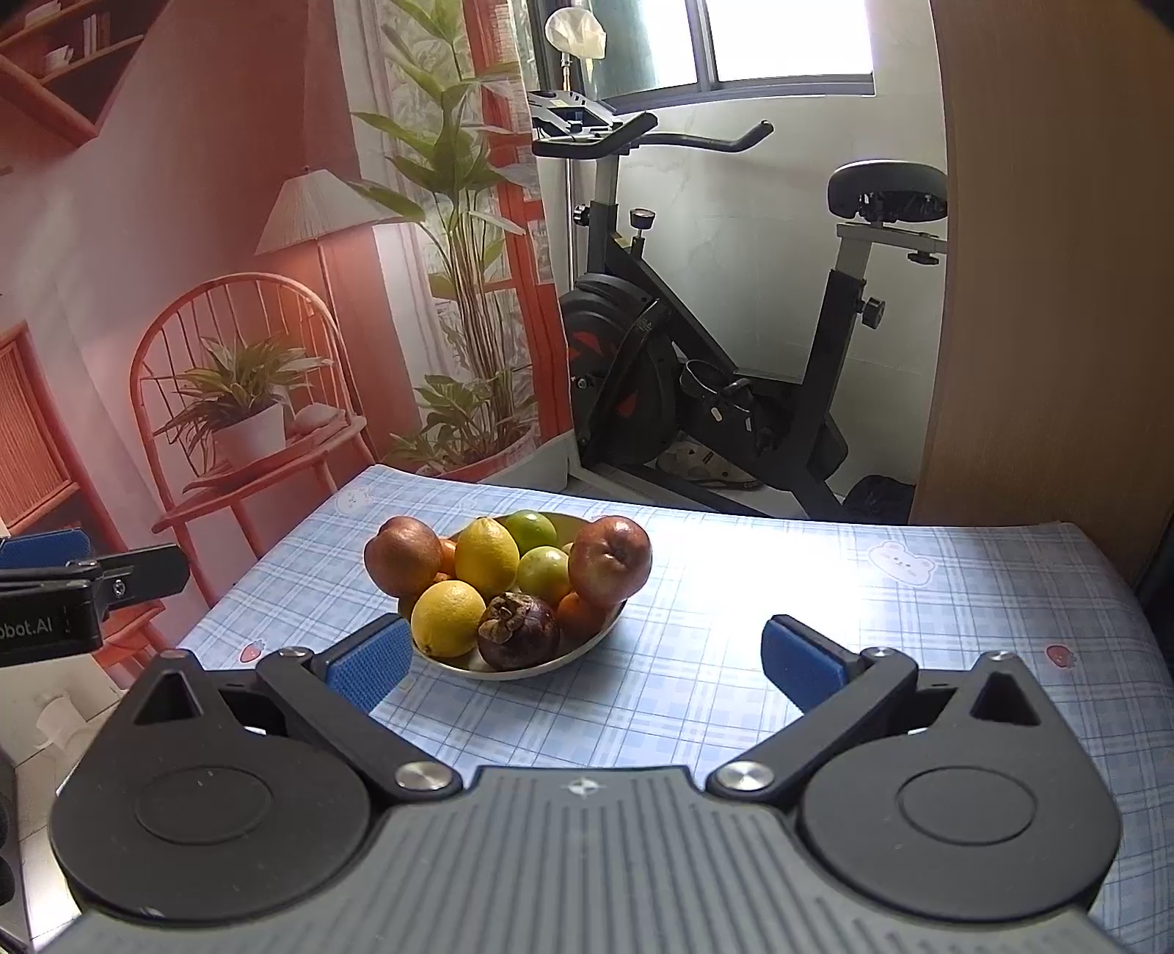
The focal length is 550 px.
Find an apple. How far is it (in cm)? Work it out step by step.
Location: (609, 564)
Edges: (609, 516), (609, 606)
Size in pixels = 606 - 516 = 90 px
Real size ~ 6.3 cm
Depth = focal length * real size / size in pixels = 550 * 6.3 / 90 = 38.5 cm
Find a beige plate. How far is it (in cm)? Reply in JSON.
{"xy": [470, 664], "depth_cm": 38.3}
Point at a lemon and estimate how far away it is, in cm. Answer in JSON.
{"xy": [446, 617], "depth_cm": 38.0}
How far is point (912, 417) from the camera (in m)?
1.09
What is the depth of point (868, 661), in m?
0.09
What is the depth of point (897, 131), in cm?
79.0
